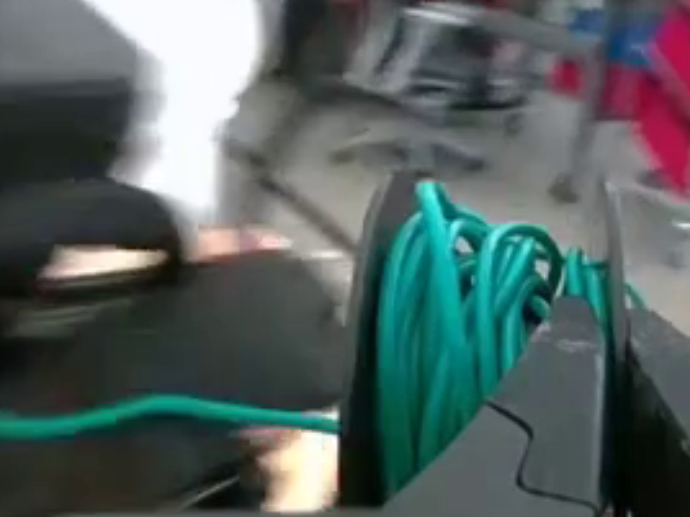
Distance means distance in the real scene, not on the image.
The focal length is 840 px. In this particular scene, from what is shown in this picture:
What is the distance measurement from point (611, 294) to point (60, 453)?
128 millimetres

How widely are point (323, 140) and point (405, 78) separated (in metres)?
0.62

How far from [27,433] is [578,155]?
342.6 centimetres

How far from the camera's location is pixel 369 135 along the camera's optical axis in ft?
12.65

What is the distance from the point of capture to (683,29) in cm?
284.0

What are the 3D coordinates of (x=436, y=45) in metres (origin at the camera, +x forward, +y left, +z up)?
(3.620, -0.403, 0.941)

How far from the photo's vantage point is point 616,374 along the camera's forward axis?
0.285 ft

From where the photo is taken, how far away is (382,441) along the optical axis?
11.1 centimetres

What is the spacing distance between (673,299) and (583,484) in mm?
2771

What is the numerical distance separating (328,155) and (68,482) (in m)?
3.68

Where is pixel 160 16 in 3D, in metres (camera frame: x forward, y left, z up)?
(1.711, 0.349, 0.476)

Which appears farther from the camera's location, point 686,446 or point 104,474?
point 104,474

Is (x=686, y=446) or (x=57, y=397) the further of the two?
(x=57, y=397)

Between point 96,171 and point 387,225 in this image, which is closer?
point 387,225

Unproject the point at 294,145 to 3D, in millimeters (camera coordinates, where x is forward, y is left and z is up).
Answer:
(3915, 210, 521)

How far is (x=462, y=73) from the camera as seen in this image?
3691 millimetres

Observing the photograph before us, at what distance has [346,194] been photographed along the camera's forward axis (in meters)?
3.36

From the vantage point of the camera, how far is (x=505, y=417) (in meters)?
0.07

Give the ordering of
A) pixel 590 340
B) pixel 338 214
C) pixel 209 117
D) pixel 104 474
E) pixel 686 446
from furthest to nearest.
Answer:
1. pixel 338 214
2. pixel 209 117
3. pixel 104 474
4. pixel 590 340
5. pixel 686 446

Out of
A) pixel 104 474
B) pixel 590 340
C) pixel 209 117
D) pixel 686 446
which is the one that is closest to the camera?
pixel 686 446

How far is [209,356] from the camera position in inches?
6.72

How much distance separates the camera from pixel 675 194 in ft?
9.69

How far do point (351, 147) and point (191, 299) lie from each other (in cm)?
370.0
